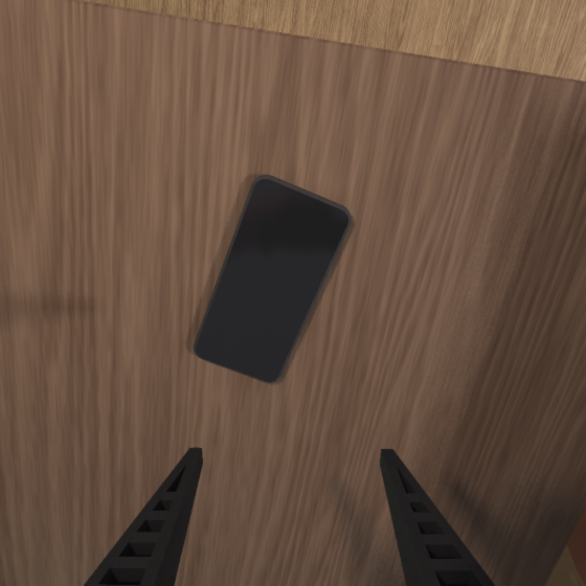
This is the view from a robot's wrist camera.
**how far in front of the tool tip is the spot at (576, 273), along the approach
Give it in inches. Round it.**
6 inches along the approach axis.

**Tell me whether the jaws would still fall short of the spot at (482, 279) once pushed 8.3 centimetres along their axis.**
yes

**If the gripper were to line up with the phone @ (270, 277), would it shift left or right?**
It's left for the phone @ (270, 277).

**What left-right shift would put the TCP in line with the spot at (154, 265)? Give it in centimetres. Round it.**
10 centimetres left to line up with the spot at (154, 265).

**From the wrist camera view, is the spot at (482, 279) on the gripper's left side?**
no

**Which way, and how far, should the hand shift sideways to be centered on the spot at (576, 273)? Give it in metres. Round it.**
About 0.19 metres right.

